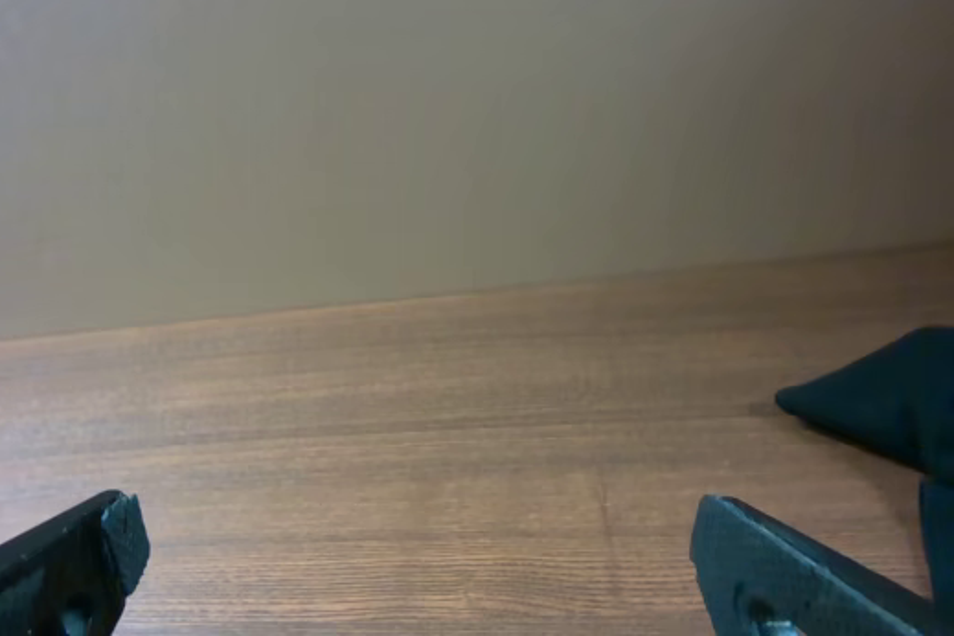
For the black garment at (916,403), what's the left/right correction for the gripper? 28.3 cm to the right
What's the camera depth reading for the black garment? Approximately 33.8 cm
